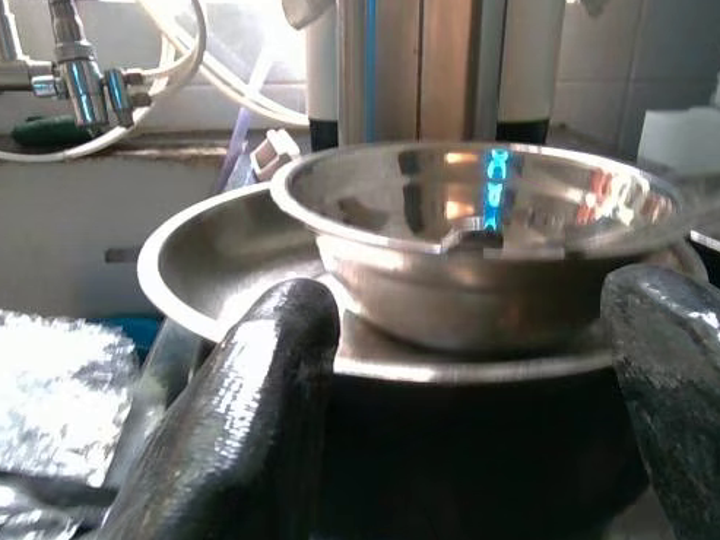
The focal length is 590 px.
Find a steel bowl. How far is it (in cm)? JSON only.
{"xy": [444, 232], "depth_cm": 23.3}
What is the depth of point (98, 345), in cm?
16.5
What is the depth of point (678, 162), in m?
0.50
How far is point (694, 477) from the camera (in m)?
0.07
